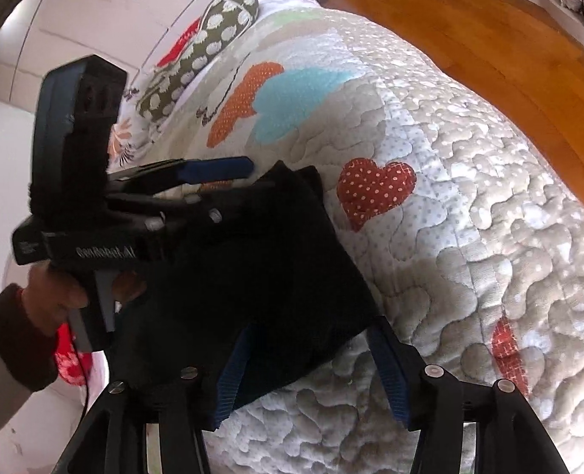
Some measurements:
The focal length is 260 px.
Q: Calculate the distance from the spot at (269, 469) to the spot at (345, 410). (in inches) Number only.
A: 3.2
Q: What distance separates the spot at (316, 373) from the camera? (in inches) Number only.
A: 4.8
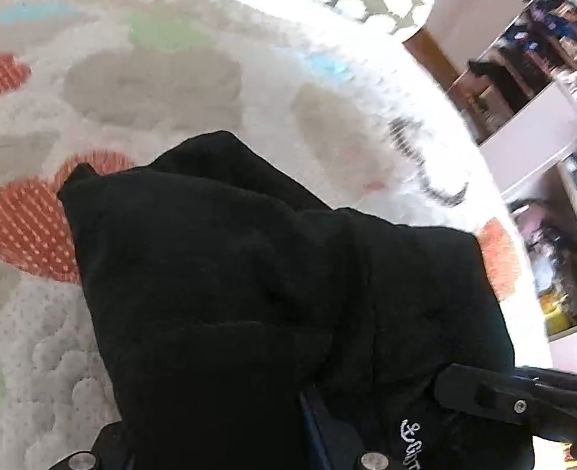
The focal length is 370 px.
Q: Calculate the distance from the spot at (276, 86) to the spot at (133, 122). (in inches) Number only.
A: 5.0
Q: What distance separates the spot at (164, 50) from the camera? (in inches) Number only.
A: 9.7
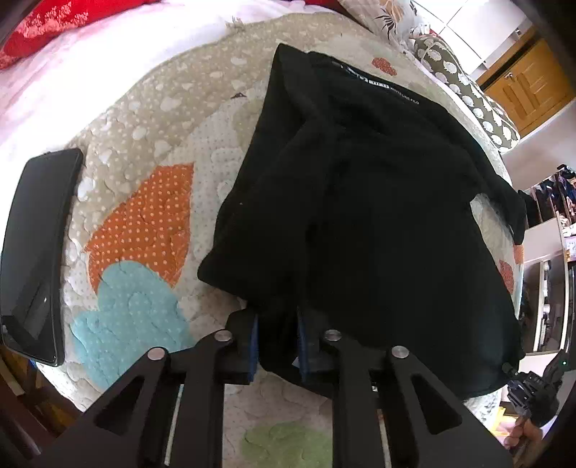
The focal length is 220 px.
Q: Calculate the distance from the spot at (105, 219) to the spot at (455, 233). (in inches) Number only.
A: 11.2
Q: What distance separates the spot at (105, 219) from the camera? (in inches) Number only.
A: 4.4
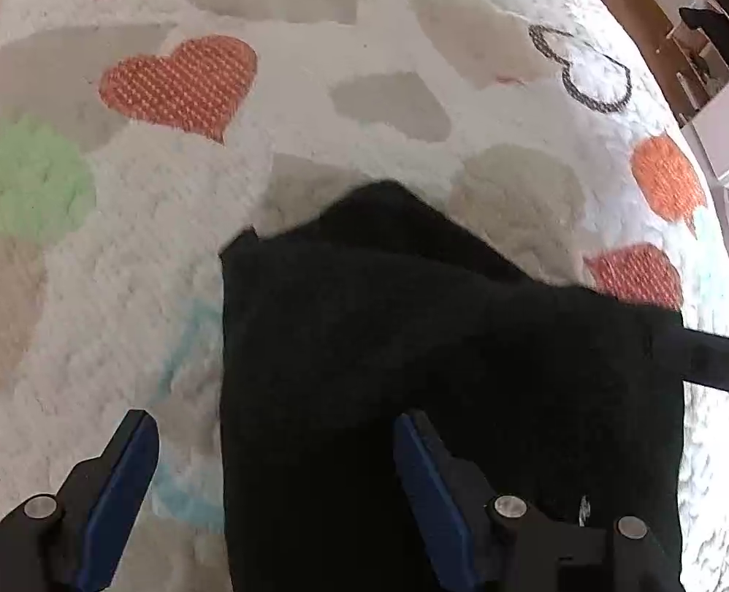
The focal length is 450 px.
Q: Calculate the distance from the spot at (353, 268) to the spot at (193, 156). (in inches) Number only.
A: 4.3
Q: What distance separates the spot at (415, 54) from the camera? (in inches) Number only.
A: 10.6
